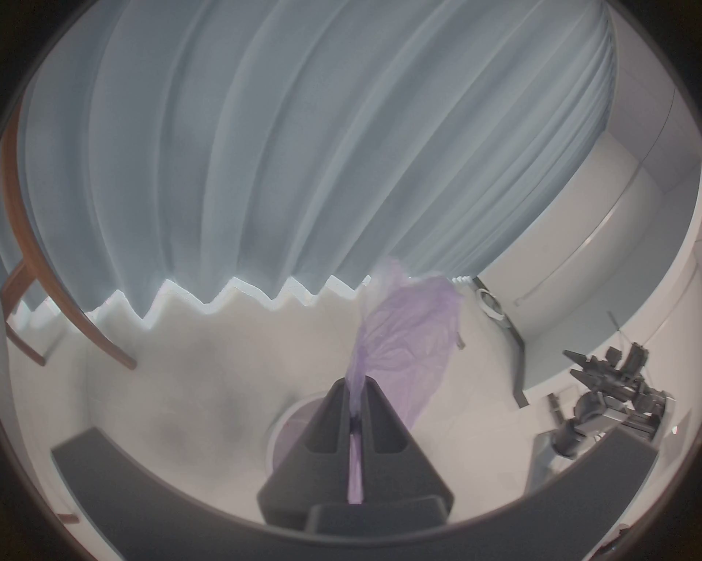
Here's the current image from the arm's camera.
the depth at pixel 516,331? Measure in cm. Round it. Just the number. 175
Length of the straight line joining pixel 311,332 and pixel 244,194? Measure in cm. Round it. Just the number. 46
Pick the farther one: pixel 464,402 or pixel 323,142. pixel 464,402
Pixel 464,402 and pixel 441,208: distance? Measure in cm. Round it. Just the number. 90
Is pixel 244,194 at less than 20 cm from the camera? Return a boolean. false
